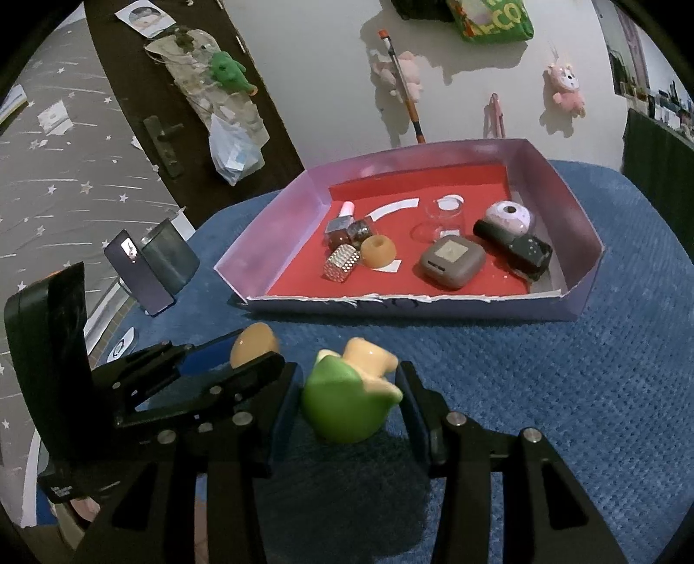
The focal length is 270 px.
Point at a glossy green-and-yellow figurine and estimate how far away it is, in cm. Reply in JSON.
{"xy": [348, 398], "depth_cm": 9.6}
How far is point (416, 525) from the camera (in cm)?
10.5
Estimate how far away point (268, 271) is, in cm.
29.9
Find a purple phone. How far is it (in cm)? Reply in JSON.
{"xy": [121, 251], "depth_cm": 30.8}
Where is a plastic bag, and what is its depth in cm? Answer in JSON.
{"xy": [237, 157], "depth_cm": 82.0}
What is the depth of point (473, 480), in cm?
4.8
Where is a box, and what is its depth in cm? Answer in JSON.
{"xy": [276, 259], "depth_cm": 31.0}
